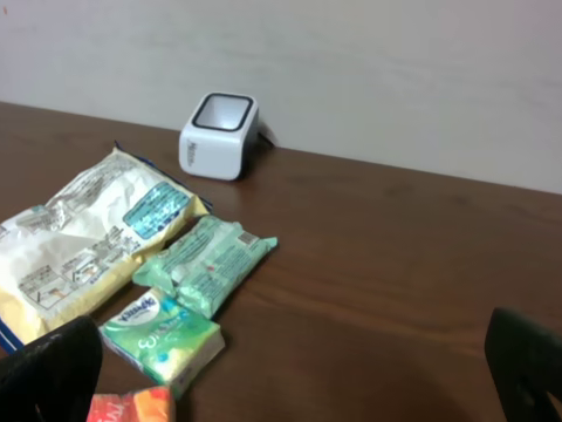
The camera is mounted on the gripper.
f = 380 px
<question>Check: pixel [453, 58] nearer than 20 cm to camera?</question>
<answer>no</answer>
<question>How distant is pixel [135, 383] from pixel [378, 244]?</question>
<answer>approx. 0.268 m</answer>
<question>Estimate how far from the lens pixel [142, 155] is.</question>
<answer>approx. 0.568 m</answer>
